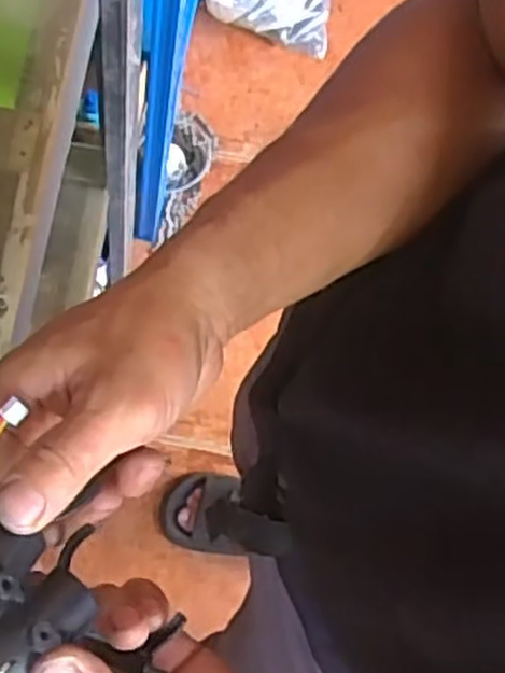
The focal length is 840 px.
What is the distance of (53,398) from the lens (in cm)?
30.8

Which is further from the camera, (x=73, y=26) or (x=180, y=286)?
(x=73, y=26)

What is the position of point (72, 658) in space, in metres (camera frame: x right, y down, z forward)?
(-0.061, 0.108, 0.279)

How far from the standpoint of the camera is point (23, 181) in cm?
50.5

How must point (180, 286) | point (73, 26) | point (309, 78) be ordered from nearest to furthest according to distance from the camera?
1. point (180, 286)
2. point (73, 26)
3. point (309, 78)

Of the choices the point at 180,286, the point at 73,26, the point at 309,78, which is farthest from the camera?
the point at 309,78

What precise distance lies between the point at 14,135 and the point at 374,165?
254mm

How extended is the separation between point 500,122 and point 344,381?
13.3cm

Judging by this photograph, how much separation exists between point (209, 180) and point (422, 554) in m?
1.074

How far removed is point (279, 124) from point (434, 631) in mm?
1163

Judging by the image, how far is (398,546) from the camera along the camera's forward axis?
364mm

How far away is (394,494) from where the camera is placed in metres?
0.356

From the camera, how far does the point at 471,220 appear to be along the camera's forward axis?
12.15 inches

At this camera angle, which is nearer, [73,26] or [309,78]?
[73,26]

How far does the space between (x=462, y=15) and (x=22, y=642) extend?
308 millimetres

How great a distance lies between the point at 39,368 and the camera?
0.993ft

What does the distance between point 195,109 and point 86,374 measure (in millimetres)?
1151

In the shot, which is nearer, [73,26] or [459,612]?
[459,612]

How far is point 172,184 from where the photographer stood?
4.346 feet

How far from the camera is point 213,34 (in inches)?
54.78

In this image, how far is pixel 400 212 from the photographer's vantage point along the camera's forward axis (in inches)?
14.72

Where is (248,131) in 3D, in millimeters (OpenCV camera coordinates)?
(-11, -338, 1388)

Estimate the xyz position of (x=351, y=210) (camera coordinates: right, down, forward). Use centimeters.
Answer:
(4.0, -5.3, 36.2)
